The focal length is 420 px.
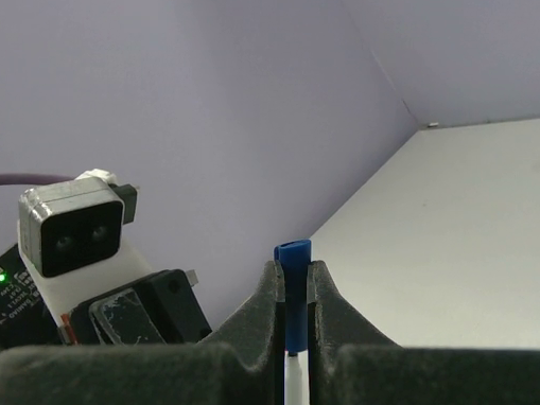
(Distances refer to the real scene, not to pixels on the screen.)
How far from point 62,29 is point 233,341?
30.69 inches

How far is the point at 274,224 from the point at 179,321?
0.645m

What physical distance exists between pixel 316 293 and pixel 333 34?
2.828ft

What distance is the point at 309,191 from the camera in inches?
34.81

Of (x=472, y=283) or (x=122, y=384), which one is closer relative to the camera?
(x=122, y=384)

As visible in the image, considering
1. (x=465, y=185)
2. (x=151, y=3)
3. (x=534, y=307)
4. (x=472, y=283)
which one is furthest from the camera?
(x=151, y=3)

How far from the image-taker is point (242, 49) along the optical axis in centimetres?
81.6

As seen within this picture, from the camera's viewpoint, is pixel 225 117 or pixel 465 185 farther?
pixel 225 117

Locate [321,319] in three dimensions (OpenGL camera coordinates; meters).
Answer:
(0.011, -0.026, -0.090)

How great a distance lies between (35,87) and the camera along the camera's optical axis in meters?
0.707

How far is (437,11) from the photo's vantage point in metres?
0.702

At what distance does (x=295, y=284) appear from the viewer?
12.6 cm

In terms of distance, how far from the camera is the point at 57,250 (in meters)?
0.208

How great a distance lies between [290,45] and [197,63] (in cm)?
19.0

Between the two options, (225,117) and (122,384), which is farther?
(225,117)

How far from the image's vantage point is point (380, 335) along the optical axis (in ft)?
0.264

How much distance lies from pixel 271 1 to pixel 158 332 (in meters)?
0.765

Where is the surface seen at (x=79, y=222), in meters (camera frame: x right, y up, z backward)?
(-0.092, -0.010, -0.208)

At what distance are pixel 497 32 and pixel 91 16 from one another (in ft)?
2.162

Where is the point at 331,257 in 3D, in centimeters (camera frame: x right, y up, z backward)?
(11.0, -9.8, -73.4)

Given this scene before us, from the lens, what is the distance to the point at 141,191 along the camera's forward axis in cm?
77.6

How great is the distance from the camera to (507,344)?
0.371 metres

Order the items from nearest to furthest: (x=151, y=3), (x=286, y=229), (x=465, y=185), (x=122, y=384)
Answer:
(x=122, y=384) → (x=465, y=185) → (x=151, y=3) → (x=286, y=229)
